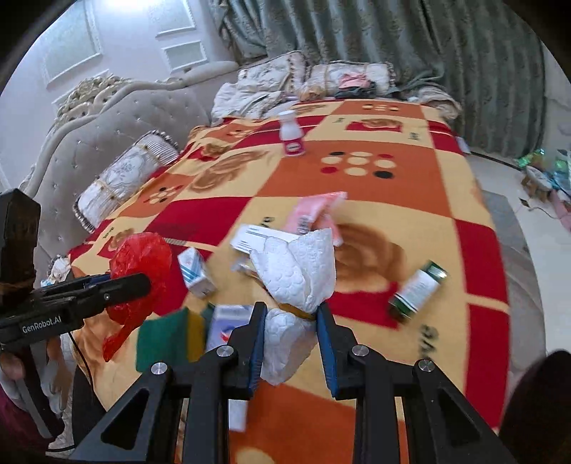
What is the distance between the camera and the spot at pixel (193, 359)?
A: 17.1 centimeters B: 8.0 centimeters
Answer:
A
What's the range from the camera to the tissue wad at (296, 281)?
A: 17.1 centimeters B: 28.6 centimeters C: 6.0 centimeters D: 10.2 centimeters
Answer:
D
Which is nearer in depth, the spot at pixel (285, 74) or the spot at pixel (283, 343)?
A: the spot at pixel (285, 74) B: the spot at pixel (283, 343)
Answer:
B
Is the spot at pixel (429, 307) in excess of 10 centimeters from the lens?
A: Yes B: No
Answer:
A
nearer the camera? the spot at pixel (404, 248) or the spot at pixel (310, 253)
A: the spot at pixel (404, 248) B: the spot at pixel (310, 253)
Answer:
B
